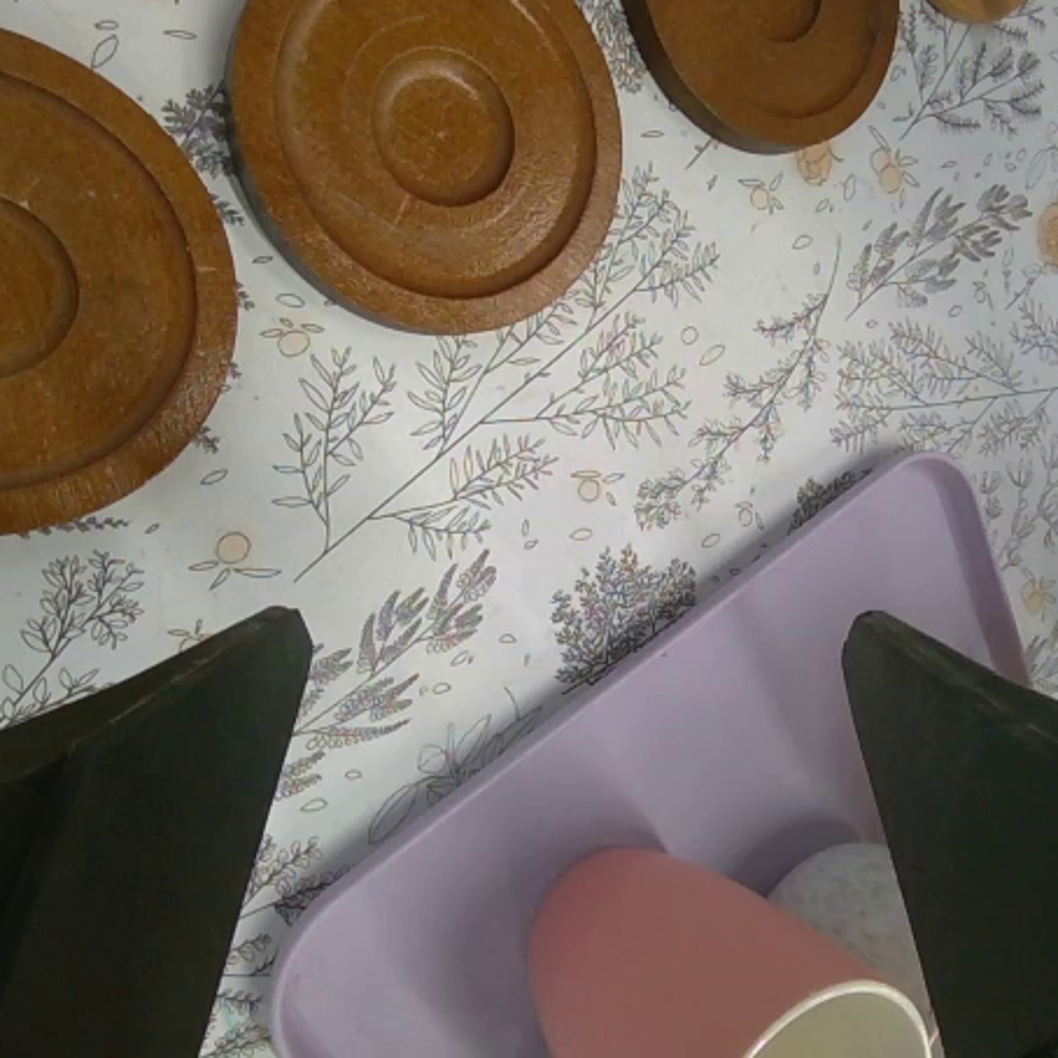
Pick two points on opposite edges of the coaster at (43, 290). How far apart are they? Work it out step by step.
Physical size ≈ 10.4 cm
Edges: (39, 45), (39, 525)
Size in pixels = 525 - 45 = 480 px
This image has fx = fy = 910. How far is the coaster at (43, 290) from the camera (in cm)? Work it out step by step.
Distance = focal length · physical size / size in pixels = 910 · 10.4 / 480 = 19.7 cm
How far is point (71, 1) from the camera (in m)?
0.20
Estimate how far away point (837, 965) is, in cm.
22.3
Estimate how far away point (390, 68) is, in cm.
23.4
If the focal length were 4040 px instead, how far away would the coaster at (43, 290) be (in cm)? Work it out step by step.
Distance = focal length · physical size / size in pixels = 4040 · 10.4 / 480 = 87.5 cm
